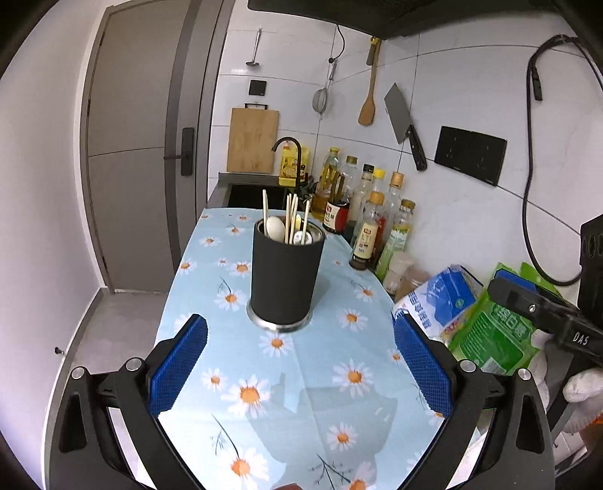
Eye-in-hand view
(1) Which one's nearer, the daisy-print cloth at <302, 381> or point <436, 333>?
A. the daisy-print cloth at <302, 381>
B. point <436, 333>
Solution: A
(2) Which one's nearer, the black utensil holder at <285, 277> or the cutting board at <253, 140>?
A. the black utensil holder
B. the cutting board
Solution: A
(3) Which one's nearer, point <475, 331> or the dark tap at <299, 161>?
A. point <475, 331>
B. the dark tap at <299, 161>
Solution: A
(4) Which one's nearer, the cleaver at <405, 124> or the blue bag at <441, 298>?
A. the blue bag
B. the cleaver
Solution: A
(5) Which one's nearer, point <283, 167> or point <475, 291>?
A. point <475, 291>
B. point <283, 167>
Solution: A
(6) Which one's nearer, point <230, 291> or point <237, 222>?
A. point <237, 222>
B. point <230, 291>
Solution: B
